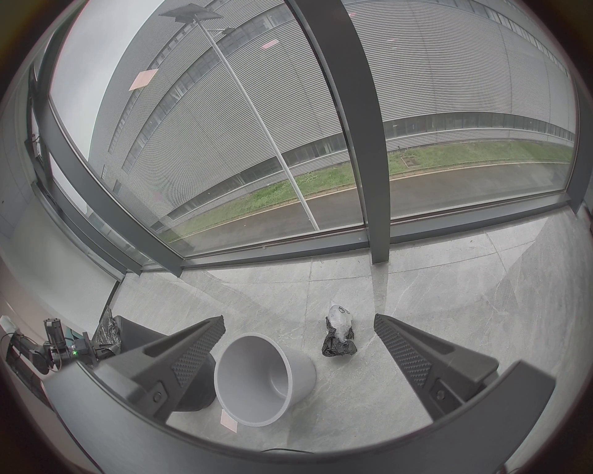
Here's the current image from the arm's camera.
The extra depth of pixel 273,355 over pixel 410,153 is 0.08 meters.
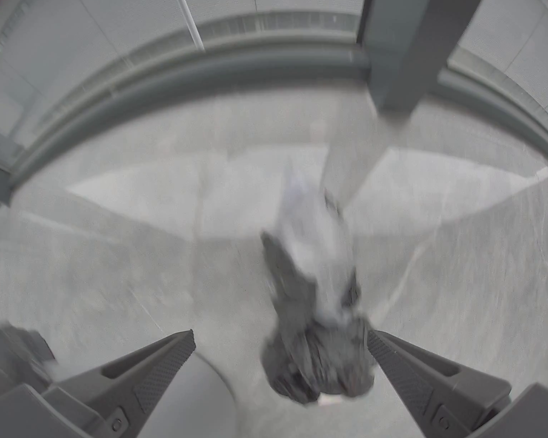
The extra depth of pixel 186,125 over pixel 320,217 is 0.14 meters.
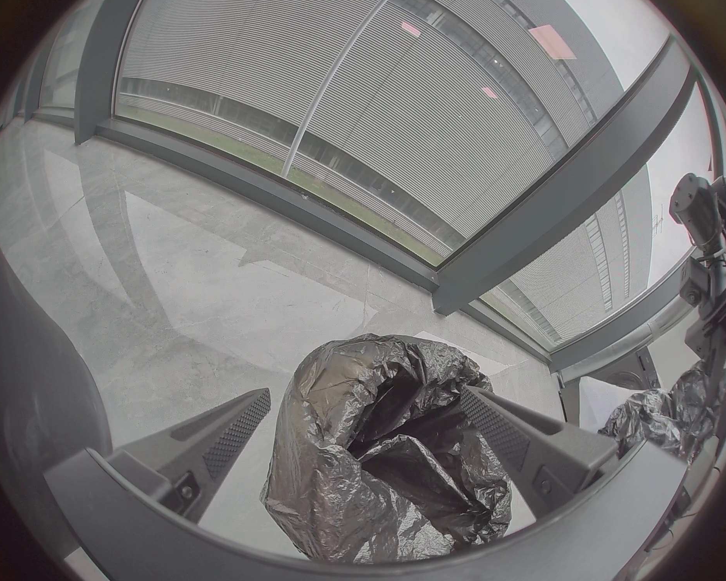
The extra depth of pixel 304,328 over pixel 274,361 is 0.06 meters.
